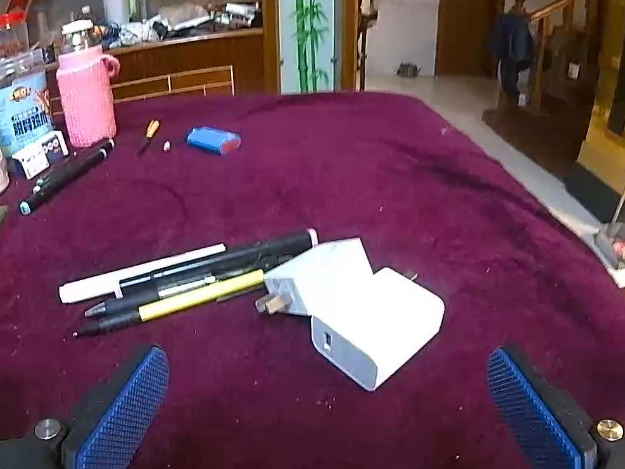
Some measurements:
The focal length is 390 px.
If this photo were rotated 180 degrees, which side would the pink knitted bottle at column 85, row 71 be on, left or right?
right
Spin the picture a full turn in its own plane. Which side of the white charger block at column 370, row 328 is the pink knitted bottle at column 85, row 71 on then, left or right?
left
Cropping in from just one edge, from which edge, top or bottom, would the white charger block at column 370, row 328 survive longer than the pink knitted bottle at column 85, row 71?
top
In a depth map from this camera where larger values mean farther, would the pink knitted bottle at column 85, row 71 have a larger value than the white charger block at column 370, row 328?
yes
